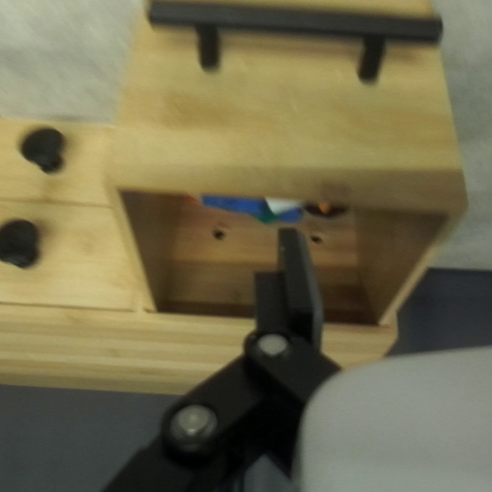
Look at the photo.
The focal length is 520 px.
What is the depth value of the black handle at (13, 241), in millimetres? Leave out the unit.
326

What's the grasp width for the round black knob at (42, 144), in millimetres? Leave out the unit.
29

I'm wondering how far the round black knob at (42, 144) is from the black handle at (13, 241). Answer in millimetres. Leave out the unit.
76

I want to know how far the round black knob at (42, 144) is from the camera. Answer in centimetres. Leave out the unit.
36.1

